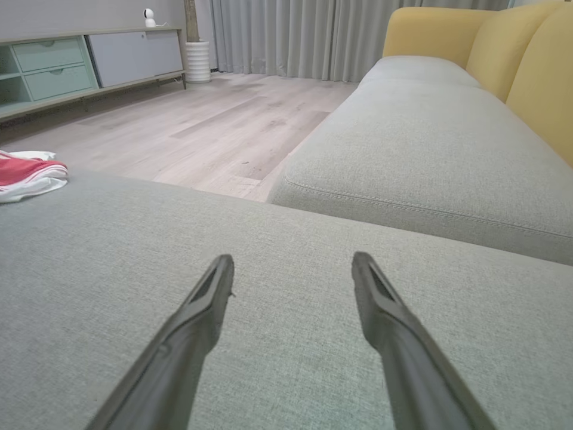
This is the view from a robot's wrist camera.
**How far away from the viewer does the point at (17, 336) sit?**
18.3cm

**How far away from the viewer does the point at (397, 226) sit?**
43.9cm

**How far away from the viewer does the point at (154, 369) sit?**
6.1cm

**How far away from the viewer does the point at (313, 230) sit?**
30.3cm

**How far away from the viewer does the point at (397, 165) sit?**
49.7cm

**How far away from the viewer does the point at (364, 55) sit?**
324.3cm

